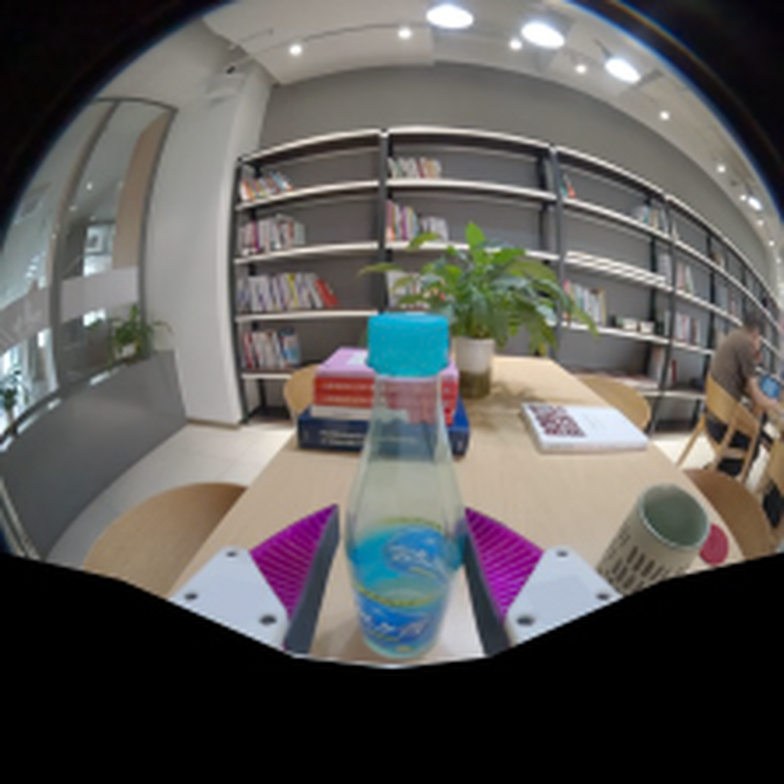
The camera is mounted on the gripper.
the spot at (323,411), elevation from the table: 60 mm.
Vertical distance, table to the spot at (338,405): 69 mm.
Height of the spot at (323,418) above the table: 53 mm.
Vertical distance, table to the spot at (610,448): 0 mm.
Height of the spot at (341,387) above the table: 96 mm.
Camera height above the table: 237 mm.
